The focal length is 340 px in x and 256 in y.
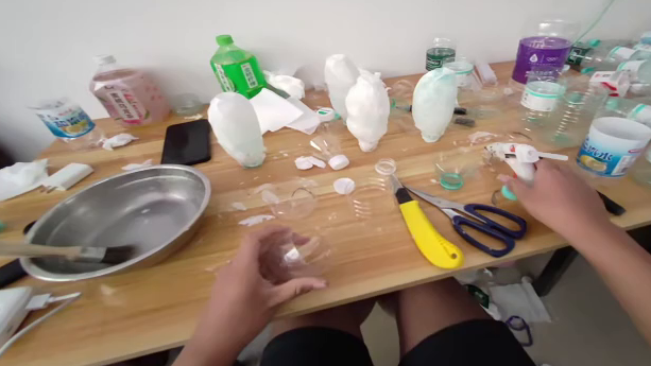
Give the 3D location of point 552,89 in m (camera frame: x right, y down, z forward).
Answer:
(0.376, -0.196, 0.492)

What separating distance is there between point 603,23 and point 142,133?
3.766ft

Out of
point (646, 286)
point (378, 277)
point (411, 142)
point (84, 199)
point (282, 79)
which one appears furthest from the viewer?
point (282, 79)

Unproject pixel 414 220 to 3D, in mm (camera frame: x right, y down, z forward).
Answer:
(113, 60, 453)

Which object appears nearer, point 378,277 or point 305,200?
point 378,277

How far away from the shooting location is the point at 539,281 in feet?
3.345

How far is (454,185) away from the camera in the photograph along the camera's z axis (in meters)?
0.488

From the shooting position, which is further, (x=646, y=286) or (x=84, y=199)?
(x=84, y=199)

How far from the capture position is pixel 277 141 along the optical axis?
0.633 meters

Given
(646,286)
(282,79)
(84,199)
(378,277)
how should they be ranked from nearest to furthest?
1. (646,286)
2. (378,277)
3. (84,199)
4. (282,79)

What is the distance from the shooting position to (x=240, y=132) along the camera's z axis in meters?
0.502

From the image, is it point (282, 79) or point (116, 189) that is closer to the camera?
point (116, 189)

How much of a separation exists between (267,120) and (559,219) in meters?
0.515

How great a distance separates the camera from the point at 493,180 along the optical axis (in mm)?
494

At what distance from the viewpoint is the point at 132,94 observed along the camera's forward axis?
0.649 m

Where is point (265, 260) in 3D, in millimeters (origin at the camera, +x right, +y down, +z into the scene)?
(-61, 103, 421)

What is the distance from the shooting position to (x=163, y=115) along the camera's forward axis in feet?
2.399

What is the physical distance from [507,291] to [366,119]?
91.9cm

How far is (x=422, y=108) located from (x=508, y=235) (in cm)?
24.7

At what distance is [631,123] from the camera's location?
373 millimetres

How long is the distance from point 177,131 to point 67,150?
202 millimetres

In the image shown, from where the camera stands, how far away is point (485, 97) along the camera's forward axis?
0.627m

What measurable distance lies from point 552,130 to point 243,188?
520 millimetres
